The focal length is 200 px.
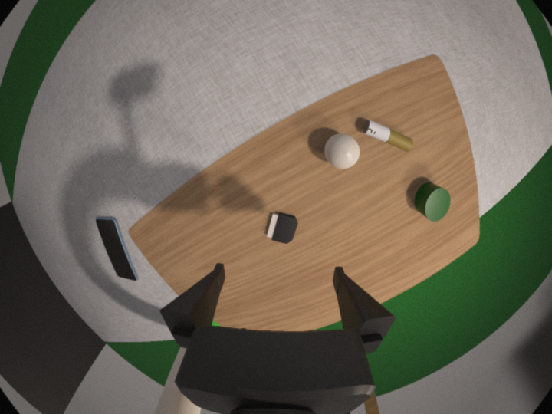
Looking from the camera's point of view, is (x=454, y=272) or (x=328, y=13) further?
(x=454, y=272)

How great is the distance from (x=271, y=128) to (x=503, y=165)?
1.427ft

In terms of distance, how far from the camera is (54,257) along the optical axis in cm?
38.0

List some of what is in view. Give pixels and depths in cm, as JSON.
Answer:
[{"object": "battery", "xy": [388, 136], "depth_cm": 20.5}, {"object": "plug", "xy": [282, 228], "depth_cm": 26.6}, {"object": "cylinder", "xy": [432, 201], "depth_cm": 21.6}, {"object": "ball", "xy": [342, 151], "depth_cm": 19.7}, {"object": "phone", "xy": [116, 248], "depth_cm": 30.9}]

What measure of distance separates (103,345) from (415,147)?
123.1cm

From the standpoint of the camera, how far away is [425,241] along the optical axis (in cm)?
26.9

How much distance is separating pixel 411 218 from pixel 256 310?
0.302 m

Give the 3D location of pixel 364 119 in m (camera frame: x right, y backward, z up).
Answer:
(0.107, -0.217, 0.107)

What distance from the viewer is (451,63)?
167mm

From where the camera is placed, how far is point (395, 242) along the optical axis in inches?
10.76

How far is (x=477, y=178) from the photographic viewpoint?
224 mm

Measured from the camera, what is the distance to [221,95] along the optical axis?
21.9 cm

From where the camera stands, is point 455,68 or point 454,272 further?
point 454,272

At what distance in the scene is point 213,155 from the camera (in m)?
0.246

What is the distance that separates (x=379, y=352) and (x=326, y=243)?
231.1 cm

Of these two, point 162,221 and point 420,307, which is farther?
point 420,307

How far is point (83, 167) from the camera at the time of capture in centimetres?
26.2

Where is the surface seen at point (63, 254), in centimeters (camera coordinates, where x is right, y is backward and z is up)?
(-64.0, -36.4, -14.4)
